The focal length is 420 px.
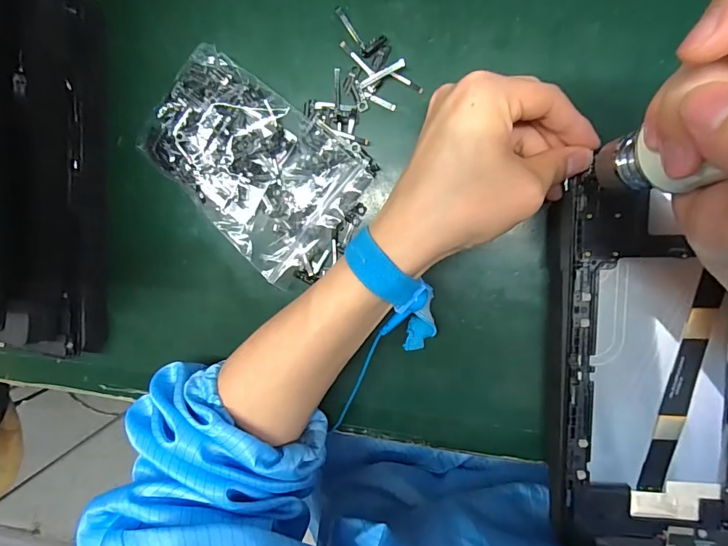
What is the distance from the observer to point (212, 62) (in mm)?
268

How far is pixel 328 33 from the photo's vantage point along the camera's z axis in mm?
268

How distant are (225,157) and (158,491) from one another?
8.05 inches

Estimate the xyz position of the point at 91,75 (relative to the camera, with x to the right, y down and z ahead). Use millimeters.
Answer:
(-185, -134, 275)

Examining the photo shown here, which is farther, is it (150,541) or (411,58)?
(411,58)

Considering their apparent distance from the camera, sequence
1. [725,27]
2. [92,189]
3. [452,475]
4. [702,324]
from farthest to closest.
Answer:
[452,475] → [92,189] → [702,324] → [725,27]

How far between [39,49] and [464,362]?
334 millimetres

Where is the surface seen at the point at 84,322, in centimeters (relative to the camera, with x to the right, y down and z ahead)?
(-20.2, 3.5, 29.3)

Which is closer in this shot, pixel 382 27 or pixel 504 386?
pixel 382 27

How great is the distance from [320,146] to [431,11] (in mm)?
107

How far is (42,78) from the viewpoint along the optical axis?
0.248 meters

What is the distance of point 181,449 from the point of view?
0.722 ft

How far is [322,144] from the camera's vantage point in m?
0.270

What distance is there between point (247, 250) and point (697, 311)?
0.901ft

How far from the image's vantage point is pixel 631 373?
0.264 m

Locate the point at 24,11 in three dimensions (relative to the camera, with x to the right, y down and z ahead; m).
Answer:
(-0.201, -0.154, 0.239)

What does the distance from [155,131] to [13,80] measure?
7.6 cm

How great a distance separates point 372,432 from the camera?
30.2 cm

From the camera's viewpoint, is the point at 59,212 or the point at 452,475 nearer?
the point at 59,212

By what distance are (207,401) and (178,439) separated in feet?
0.084

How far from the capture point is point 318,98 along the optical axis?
0.273 metres

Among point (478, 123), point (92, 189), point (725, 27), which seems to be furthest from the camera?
point (92, 189)

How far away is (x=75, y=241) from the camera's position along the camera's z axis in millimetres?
284
